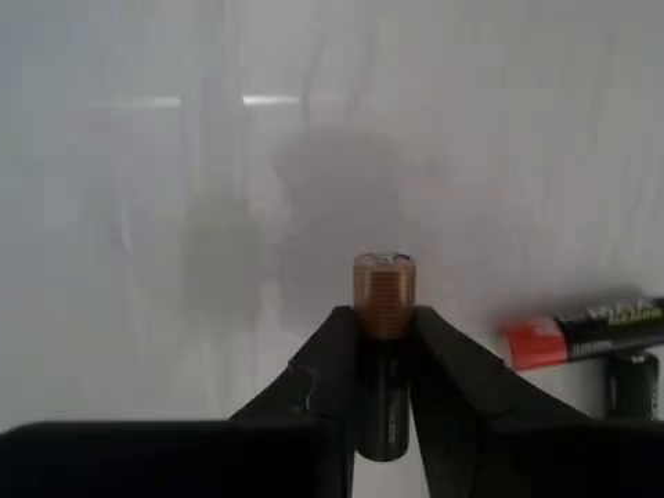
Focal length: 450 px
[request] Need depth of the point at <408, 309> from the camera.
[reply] Roughly 3.7 inches from the viewpoint.
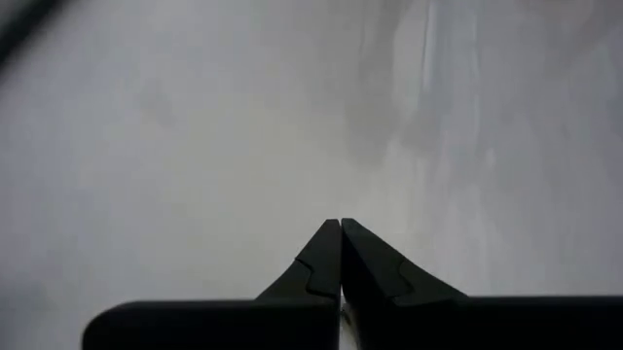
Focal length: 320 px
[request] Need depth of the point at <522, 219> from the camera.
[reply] Roughly 9.5 inches from the viewpoint.
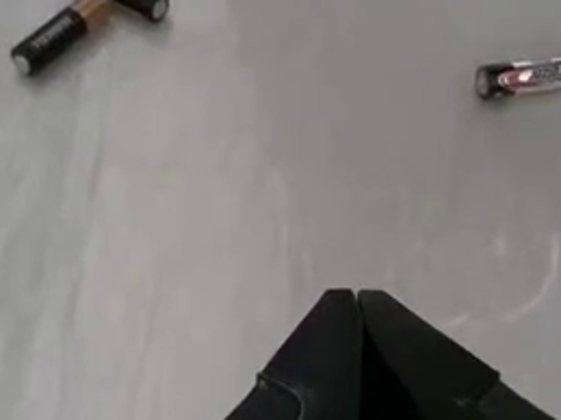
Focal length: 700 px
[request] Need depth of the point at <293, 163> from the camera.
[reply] Roughly 10.8 inches from the viewpoint.
